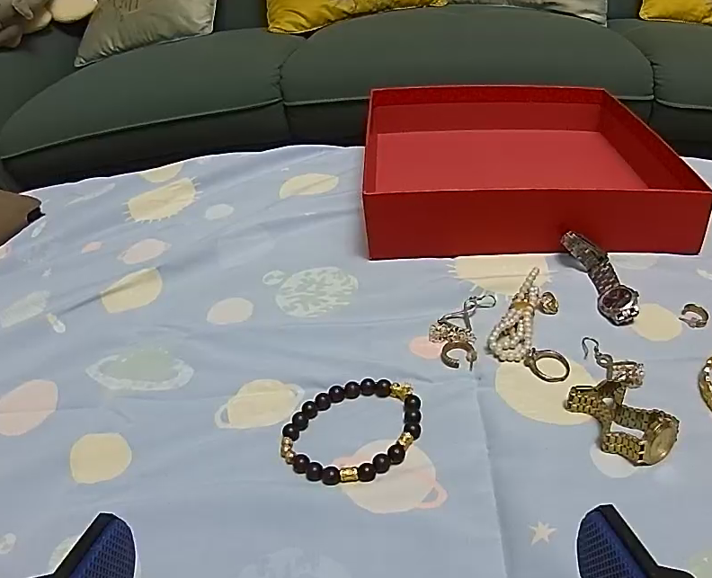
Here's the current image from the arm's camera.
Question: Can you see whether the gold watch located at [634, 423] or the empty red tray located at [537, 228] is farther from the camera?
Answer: The empty red tray lies farther out.

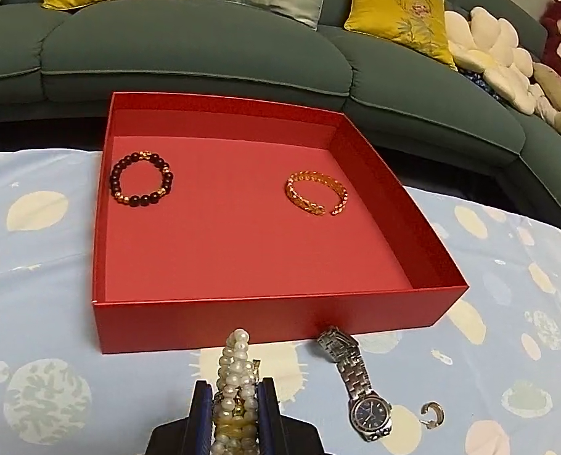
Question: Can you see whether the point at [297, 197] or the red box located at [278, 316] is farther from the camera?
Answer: The point at [297, 197] lies farther out.

